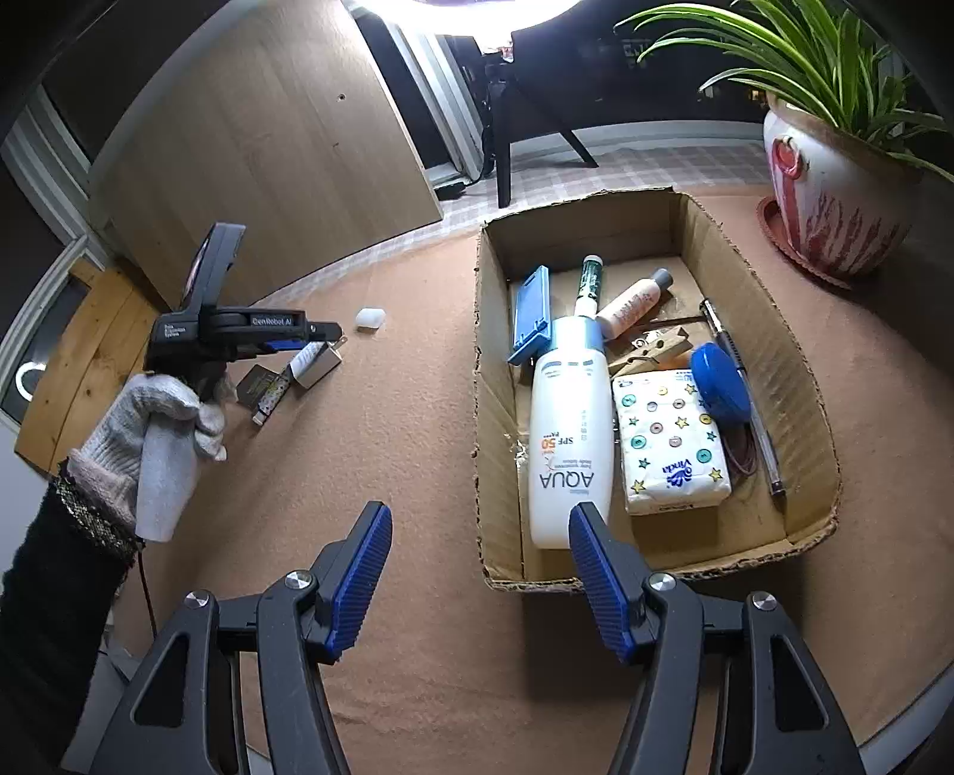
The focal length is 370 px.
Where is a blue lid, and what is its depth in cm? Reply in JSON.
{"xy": [723, 394], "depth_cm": 15.6}
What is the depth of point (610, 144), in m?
0.405
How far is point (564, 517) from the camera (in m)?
0.168
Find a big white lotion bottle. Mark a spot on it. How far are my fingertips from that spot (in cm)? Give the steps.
Where the fingertips would meet: at (481, 515), depth ≈ 12.9 cm
Big white lotion bottle: at (571, 402), depth ≈ 19.4 cm
Ahead = object depth − fingertip depth = 19.4 − 12.9 = 6.5 cm
Right of the fingertips ≈ 4.9 cm
Down from the fingertips ≈ -4.3 cm
Distance = √(ahead² + right² + down²) = √(6.5² + 4.9² + (-4.3)²) = 9.2 cm
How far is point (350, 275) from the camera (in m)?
0.412
